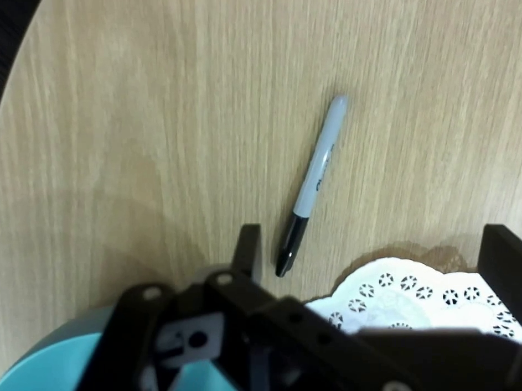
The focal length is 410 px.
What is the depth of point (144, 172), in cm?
26.6
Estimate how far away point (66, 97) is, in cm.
24.5
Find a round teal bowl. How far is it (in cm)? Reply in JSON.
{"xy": [47, 370], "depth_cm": 27.1}
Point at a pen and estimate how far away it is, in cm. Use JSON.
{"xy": [337, 107], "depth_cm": 25.9}
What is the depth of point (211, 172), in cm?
27.1
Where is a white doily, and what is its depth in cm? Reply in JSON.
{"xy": [394, 295], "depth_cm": 31.3}
